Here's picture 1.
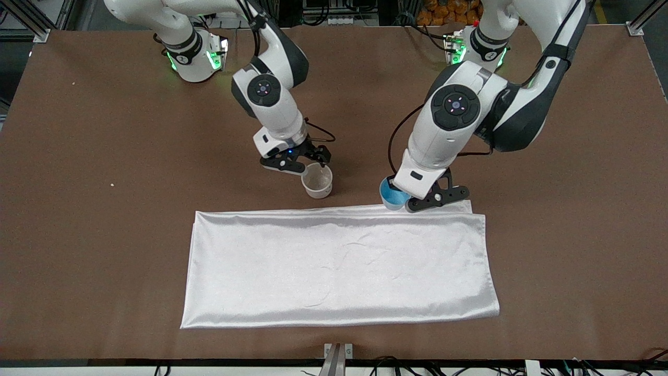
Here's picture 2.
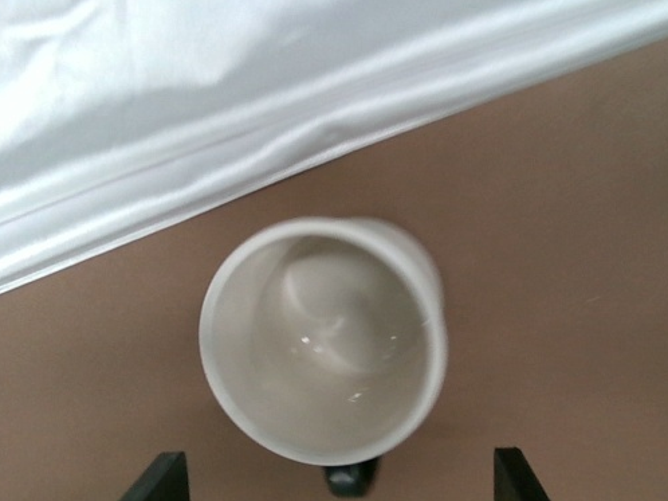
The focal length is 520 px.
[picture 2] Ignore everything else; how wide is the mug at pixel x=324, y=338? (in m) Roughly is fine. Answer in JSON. {"value_m": 0.13}
